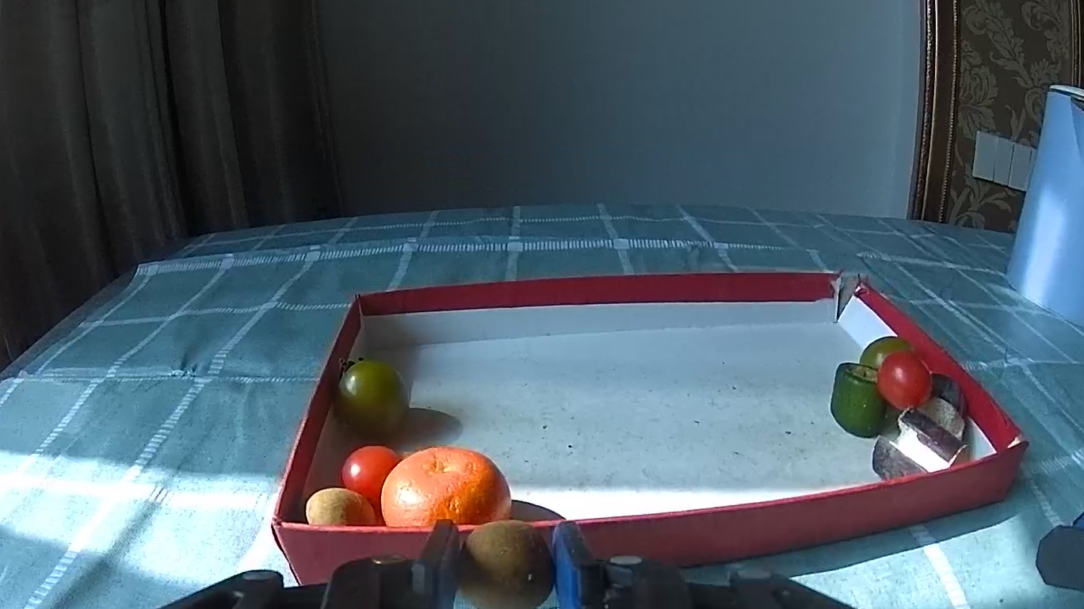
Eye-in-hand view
[request] Suppose the image is mirrored top-to-bottom; is the small brown round fruit at x=505, y=579 then positioned lower in it than the red tomato at x=367, y=470?
[reply] no
[request] With y measured upward from the image's bottom edge, is the y of the small brown round fruit at x=505, y=579 greater than the y of the red tomato at x=367, y=470?
[reply] no
[request] Lowering the maximum range of a depth filter until one of the small brown round fruit at x=505, y=579 or the green tomato at x=372, y=395 is dropped, which goes first?
[reply] the green tomato
[request] If the camera may only move in a straight line, which of the small brown round fruit at x=505, y=579 or the red tomato at x=367, y=470 is the longer trip to bump?
[reply] the red tomato
